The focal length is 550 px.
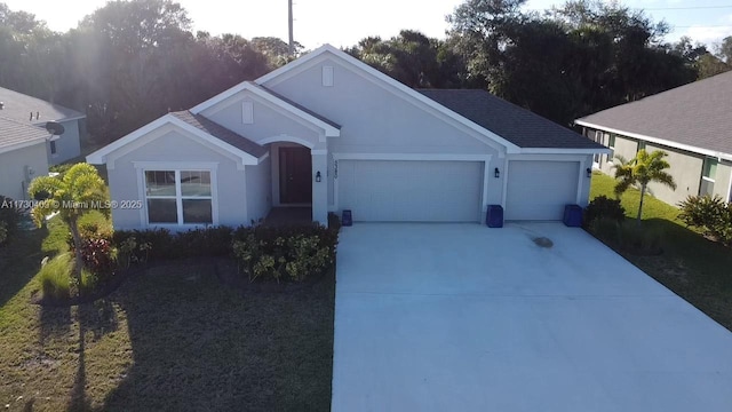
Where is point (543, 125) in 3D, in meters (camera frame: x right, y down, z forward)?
(5.99, -2.71, 18.58)

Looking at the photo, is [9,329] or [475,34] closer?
[9,329]

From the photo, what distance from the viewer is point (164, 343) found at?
9820 mm

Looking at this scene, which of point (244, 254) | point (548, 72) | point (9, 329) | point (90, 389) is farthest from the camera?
point (548, 72)

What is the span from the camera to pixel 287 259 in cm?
1277

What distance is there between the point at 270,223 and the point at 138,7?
27962 mm

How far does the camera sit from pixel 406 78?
40844mm

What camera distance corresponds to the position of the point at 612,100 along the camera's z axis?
38094 millimetres

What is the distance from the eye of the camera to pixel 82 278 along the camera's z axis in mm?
11758

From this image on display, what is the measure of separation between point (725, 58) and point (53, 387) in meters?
65.6

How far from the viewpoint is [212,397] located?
831cm

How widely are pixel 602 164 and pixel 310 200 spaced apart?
16.0 meters

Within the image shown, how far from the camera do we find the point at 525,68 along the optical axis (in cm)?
3509

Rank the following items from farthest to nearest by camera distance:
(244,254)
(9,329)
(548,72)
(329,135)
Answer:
(548,72)
(329,135)
(244,254)
(9,329)

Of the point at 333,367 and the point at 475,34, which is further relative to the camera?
the point at 475,34

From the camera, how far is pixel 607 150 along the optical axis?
17406mm

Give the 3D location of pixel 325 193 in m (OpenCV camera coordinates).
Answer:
(-1.19, -0.35, 16.16)

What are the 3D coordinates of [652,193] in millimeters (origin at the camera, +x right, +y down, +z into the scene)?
(11462, -480, 22078)

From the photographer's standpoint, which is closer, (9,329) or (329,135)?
(9,329)

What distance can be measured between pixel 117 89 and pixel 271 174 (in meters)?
22.5

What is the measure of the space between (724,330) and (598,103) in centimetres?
3020

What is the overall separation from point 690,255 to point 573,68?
2485 centimetres

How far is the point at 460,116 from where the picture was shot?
1669cm
